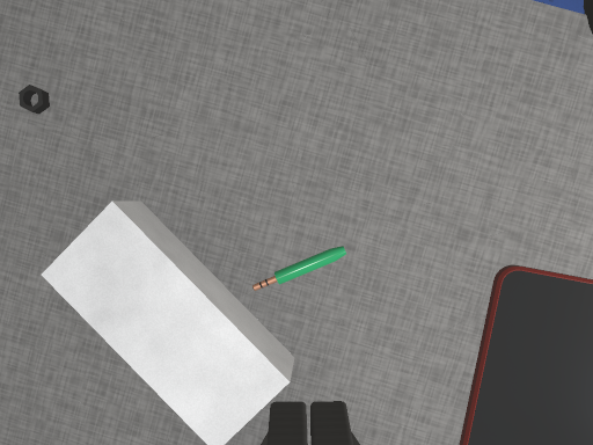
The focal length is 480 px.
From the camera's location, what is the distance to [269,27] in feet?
0.835

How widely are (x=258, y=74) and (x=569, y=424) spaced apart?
9.60 inches

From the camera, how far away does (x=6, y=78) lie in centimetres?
26.4

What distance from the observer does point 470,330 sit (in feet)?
0.839

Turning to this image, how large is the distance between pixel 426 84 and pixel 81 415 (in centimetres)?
26.4

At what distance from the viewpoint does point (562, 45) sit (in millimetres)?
246

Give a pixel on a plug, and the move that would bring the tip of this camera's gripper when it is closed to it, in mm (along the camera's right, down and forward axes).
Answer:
[302,267], offset (0, -27, 129)

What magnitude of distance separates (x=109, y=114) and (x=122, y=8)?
0.187ft

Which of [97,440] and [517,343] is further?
[97,440]

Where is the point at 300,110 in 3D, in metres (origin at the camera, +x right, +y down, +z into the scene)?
(0.002, -0.060, 0.256)

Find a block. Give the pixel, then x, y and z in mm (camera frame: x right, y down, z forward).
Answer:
[171,320], at (-59, 47, 229)

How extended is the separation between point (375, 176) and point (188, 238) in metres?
0.107

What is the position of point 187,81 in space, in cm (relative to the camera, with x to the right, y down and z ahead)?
(-5.9, -7.6, 25.9)

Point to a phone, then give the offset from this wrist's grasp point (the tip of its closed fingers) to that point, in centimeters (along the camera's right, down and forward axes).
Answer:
(534, 362), offset (11.9, 2.2, 12.4)

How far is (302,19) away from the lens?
0.253m

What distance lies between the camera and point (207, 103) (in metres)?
0.258

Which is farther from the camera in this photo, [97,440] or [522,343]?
[97,440]

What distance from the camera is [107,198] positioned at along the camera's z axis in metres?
0.264

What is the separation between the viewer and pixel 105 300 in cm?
23.0

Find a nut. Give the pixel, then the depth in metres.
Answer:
[27, 99], 0.261 metres
